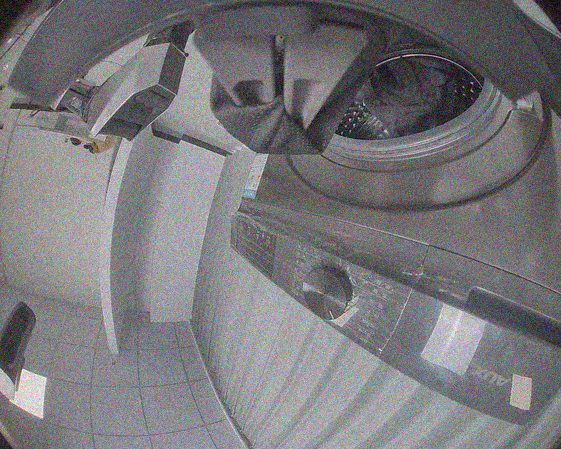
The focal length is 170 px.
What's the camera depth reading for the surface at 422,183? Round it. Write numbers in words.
fourteen centimetres

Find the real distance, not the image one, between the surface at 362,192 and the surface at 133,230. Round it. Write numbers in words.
two hundred eighty-eight centimetres

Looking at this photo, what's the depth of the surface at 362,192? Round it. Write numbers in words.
eighteen centimetres

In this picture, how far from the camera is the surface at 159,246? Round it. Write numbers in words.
two hundred seventeen centimetres

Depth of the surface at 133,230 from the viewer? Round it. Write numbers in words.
two hundred one centimetres

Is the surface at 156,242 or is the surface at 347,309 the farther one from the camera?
the surface at 156,242

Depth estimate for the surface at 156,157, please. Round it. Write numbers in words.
two hundred five centimetres

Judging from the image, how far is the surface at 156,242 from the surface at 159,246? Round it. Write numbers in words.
eight centimetres

